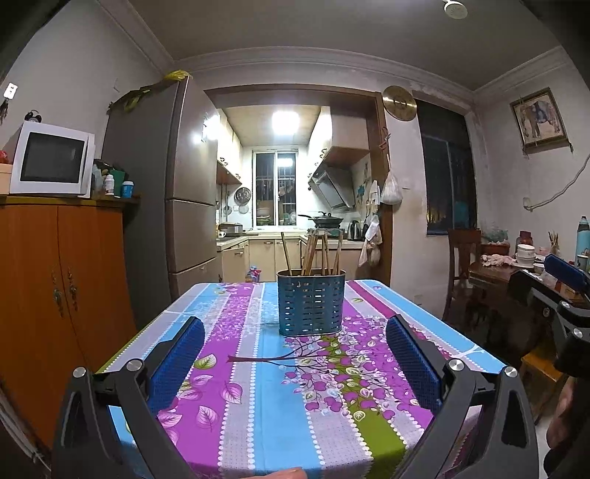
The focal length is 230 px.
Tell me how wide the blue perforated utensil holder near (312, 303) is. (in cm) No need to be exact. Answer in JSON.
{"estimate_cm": 14}
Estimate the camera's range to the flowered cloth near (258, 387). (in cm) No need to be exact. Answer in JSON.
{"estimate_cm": 31}
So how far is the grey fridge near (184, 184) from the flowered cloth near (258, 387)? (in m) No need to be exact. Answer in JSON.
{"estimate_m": 1.02}
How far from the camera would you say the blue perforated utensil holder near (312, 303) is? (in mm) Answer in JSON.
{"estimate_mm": 474}
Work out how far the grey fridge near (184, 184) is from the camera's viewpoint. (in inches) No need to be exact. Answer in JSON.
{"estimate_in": 40}
